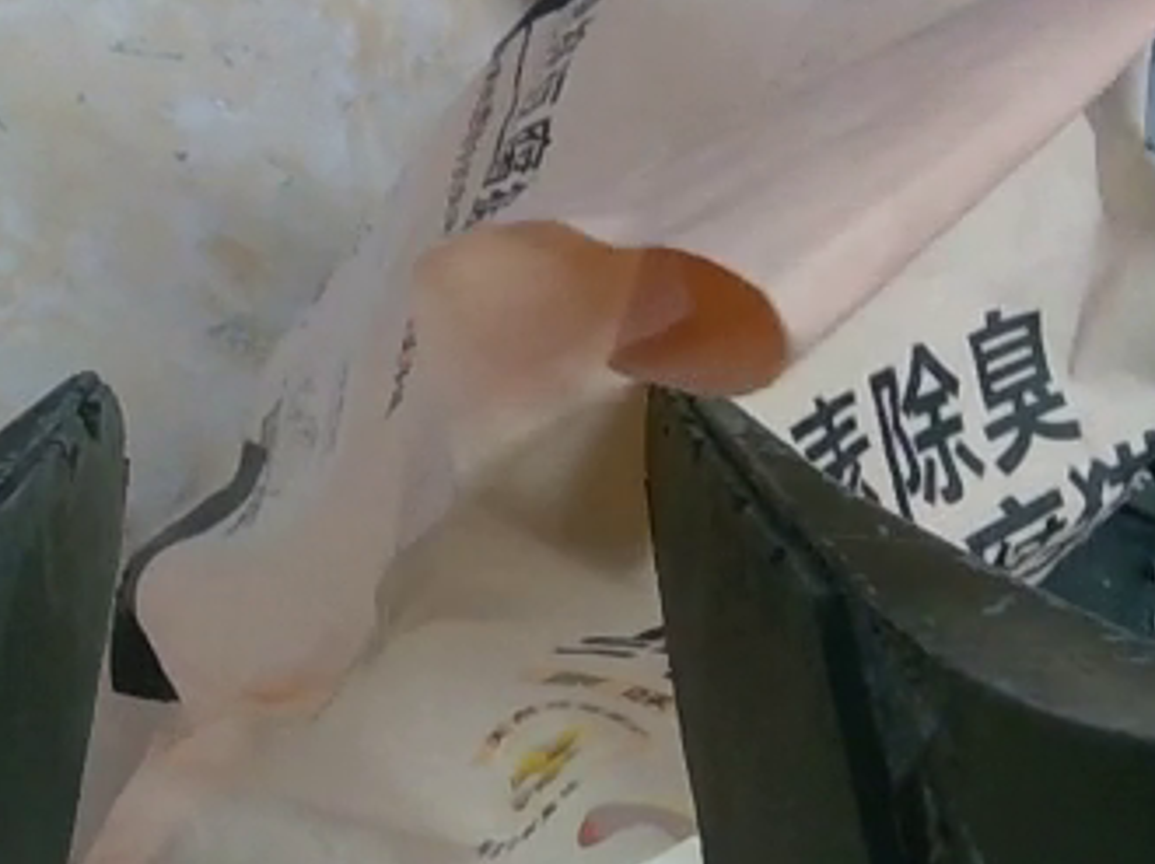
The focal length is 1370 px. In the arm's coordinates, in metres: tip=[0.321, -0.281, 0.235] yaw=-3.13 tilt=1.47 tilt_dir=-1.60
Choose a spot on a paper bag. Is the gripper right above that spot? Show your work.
Paper bag: at (831, 180)
Spot straight below the gripper: (334, 488)
Offset right in the picture ≈ 0.024 m
Offset up in the picture ≈ 0.002 m
Picture right, in the arm's axes = (cos(yaw), sin(yaw)) = (cos(-3.13), sin(-3.13)) = (-1.000, -0.012)
Picture up, in the arm's axes = (-sin(yaw), cos(yaw)) = (0.012, -1.000)
Move = offset right · picture right + offset up · picture up = 0.024 · (-1.000, -0.012) + 0.002 · (0.012, -1.000) = (-0.024, -0.002) m
Target = tip + move = (0.321, -0.281) + (-0.024, -0.002) = (0.297, -0.283) m
Distance to move = √((-0.024)² + (-0.002)²) = 0.024 m
Lined up (within 0.02 m)? 0.024 ≥ 0.02, so no
